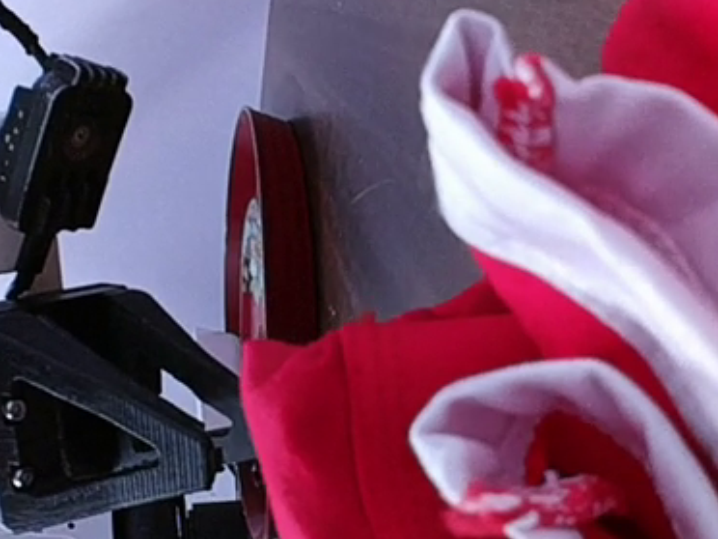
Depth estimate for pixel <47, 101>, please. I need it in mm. approximately 176 mm
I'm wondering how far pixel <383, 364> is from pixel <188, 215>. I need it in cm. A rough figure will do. approximately 57 cm
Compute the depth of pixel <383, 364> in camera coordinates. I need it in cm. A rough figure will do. approximately 9 cm
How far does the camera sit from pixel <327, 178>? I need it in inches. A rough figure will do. approximately 12 in
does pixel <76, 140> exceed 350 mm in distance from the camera nope
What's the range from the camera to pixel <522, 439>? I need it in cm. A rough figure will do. approximately 7 cm
